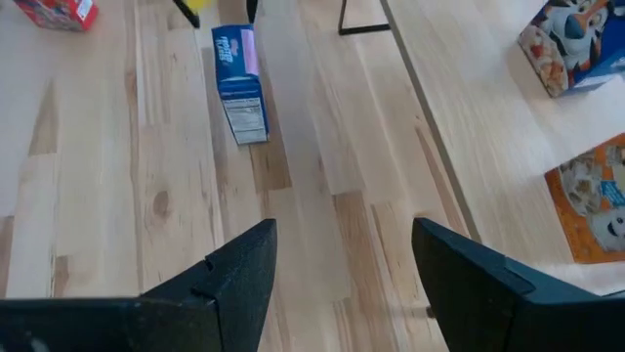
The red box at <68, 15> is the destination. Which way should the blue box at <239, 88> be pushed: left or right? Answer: Left.
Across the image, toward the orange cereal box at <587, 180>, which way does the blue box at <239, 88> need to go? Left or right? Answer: Right.
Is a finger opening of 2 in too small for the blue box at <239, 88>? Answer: No.
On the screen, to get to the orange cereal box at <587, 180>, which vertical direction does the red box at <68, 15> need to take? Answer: Down.
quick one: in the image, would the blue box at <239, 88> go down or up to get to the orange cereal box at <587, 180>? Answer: Down.
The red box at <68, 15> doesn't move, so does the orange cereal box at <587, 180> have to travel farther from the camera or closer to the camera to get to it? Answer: Farther.
